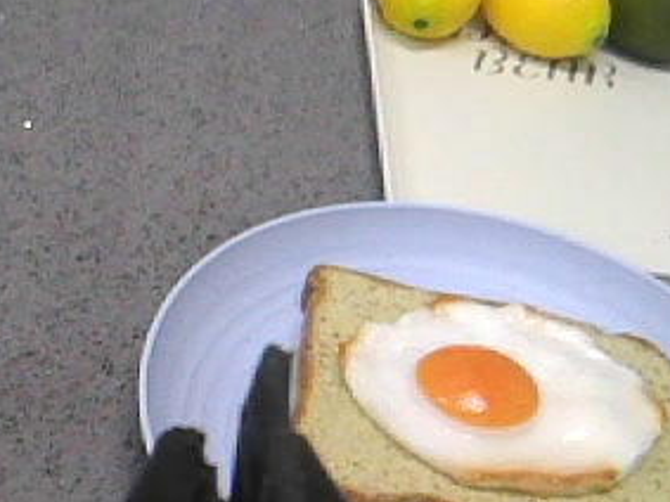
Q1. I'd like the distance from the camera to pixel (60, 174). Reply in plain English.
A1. Pixel (60, 174) appears at a camera distance of 0.498 m.

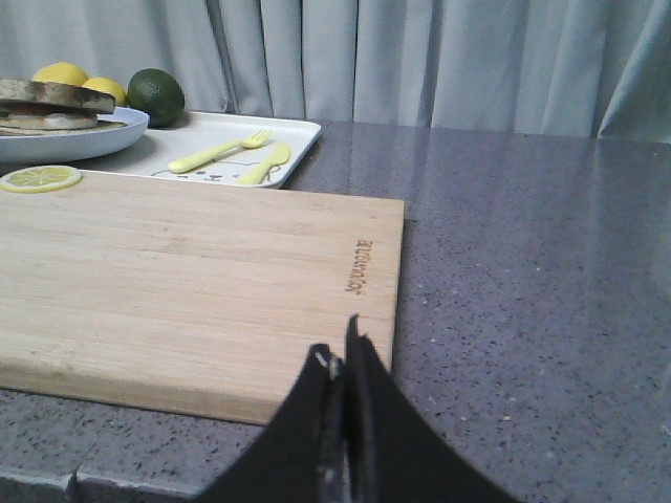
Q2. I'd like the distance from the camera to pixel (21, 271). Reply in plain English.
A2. Pixel (21, 271) appears at a camera distance of 0.292 m.

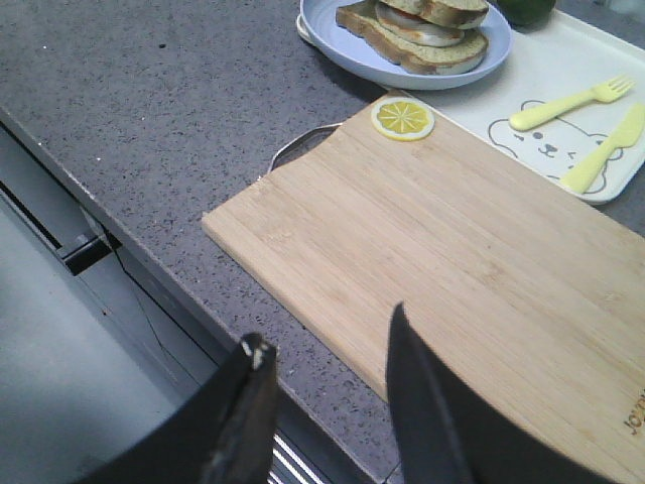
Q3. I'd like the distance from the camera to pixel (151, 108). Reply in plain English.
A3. Pixel (151, 108) appears at a camera distance of 0.473 m.

